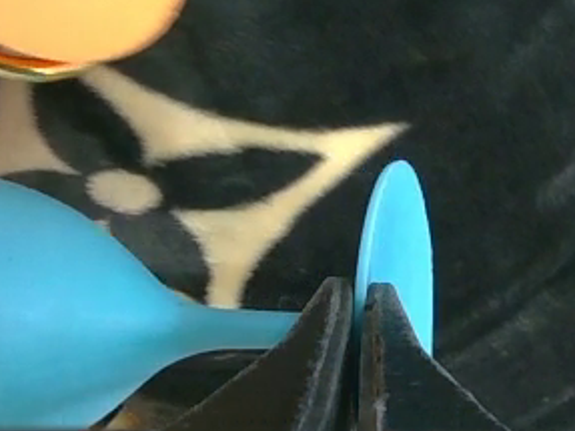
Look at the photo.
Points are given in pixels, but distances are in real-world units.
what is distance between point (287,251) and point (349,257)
2.2 centimetres.
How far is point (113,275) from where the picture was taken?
18.0 centimetres.
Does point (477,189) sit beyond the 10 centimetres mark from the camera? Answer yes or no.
Yes.
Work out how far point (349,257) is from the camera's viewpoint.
27.5 centimetres.
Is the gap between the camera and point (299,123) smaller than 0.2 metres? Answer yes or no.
No.
